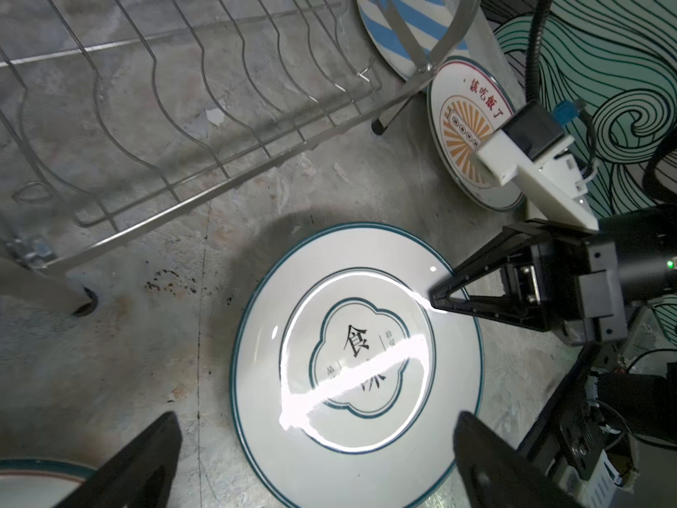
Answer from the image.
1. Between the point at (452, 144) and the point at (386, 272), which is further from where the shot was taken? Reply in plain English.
That's the point at (452, 144).
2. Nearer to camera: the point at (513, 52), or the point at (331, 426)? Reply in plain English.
That's the point at (331, 426).
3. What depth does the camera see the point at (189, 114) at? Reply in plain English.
Close to 224 millimetres.
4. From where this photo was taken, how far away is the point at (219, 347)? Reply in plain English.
It's about 192 millimetres away.
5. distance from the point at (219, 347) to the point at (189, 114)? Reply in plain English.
It comes to 174 millimetres.
